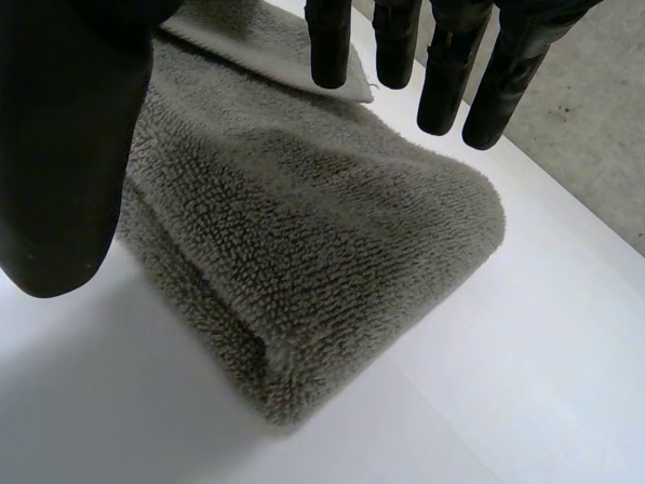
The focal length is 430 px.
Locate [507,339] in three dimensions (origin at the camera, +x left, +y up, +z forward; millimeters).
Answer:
(-131, -70, 306)

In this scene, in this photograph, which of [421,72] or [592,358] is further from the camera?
[421,72]

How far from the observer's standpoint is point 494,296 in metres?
0.335

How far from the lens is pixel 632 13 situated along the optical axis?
1.708 feet

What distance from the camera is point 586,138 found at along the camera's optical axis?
0.583m

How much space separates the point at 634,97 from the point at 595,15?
0.377 feet

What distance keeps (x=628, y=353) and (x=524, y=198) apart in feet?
0.656

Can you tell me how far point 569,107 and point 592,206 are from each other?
0.142 meters

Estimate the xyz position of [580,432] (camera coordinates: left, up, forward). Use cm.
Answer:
(-16.9, -12.5, 28.3)

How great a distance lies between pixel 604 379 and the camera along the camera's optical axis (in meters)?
0.329

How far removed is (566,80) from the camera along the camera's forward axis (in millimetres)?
576

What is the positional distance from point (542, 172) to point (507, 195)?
17.3cm

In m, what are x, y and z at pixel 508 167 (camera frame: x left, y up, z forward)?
(-0.236, 0.094, 0.545)

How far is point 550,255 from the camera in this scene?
1.418 ft

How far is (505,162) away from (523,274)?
0.226 m

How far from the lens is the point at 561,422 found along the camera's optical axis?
11.05 inches

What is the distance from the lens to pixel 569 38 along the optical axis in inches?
22.05

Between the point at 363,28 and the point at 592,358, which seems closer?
the point at 592,358

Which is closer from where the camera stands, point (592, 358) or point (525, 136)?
point (592, 358)

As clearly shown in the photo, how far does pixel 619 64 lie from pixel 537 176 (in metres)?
0.165

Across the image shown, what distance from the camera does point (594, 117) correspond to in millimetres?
571
